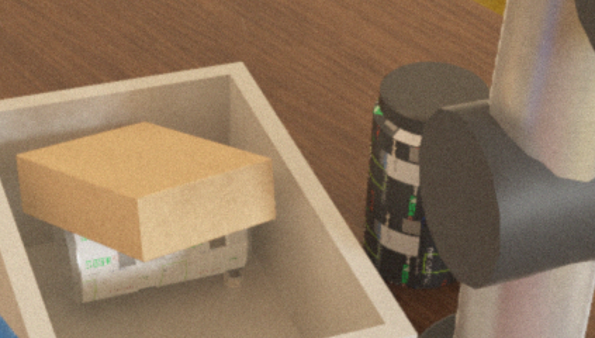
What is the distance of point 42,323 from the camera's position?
0.791 meters

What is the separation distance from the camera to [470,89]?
3.138 ft

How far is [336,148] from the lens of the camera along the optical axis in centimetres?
114.8

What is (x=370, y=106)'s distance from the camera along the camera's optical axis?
120.0cm

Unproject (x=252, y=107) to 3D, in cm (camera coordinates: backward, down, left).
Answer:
(-97.2, -4.1, 3.0)

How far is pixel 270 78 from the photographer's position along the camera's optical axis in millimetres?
1229

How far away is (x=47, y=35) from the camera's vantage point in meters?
1.271

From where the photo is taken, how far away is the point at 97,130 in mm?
993

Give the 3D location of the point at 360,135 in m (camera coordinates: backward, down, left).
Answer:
(-1.164, -0.027, -0.051)

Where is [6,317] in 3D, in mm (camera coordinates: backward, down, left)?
(-877, 89, 175)

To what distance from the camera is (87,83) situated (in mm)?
1211

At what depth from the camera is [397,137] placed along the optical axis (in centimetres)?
94.1
